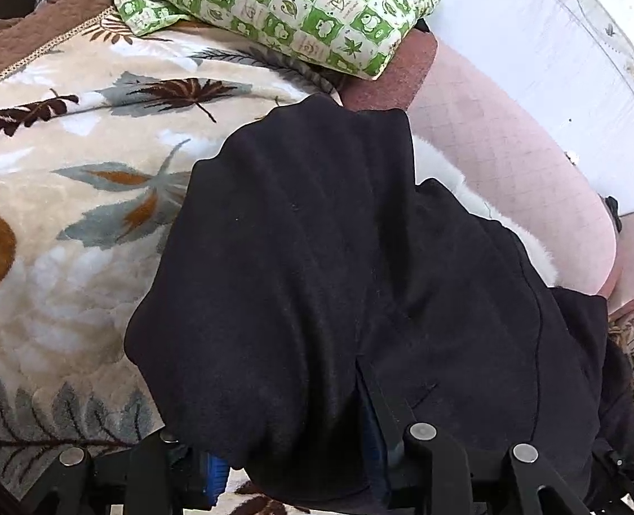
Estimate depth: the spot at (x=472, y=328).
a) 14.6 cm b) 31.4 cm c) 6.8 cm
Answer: a
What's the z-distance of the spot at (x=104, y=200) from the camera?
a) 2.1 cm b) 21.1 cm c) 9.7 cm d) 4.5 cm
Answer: b
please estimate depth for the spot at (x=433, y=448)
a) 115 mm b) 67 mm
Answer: b
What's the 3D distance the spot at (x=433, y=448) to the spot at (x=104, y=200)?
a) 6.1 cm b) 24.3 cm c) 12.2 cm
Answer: b
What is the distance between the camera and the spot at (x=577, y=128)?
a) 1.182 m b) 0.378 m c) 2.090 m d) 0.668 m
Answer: d
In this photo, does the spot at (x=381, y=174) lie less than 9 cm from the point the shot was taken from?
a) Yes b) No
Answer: b
